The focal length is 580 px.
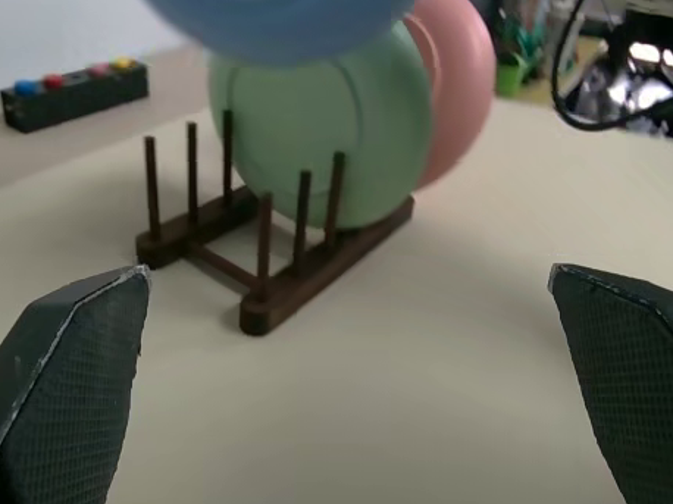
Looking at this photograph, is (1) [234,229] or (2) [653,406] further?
(1) [234,229]

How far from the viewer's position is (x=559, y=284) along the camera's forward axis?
0.343ft

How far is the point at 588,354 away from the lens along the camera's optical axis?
9.4cm

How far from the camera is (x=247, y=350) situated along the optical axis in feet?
1.16

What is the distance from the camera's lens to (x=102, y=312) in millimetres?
80

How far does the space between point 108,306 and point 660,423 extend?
0.07 meters

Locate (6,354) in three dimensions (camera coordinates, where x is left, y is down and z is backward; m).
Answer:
(0.039, 0.012, -0.065)

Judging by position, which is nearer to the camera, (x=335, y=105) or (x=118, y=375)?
(x=118, y=375)

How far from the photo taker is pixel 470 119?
1.416ft

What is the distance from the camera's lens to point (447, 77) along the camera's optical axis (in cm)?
41.5

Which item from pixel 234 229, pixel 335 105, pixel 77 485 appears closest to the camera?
pixel 77 485

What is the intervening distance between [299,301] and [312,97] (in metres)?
0.14

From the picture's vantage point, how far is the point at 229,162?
44.1 cm

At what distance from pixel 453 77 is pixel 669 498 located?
14.81 inches

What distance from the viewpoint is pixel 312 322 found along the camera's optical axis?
1.257ft

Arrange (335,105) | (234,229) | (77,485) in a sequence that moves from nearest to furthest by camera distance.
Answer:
(77,485) < (335,105) < (234,229)

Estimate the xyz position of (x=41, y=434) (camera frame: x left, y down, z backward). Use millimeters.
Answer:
(33, 20, -62)

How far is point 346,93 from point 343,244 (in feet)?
0.38

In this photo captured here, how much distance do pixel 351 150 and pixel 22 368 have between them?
34.4cm

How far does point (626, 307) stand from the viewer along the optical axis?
8.3 cm

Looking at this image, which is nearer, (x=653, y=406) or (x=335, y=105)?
(x=653, y=406)

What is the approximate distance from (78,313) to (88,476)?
2.1 centimetres

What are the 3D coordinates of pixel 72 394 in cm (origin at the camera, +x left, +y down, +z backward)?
(3.2, 1.8, -6.9)
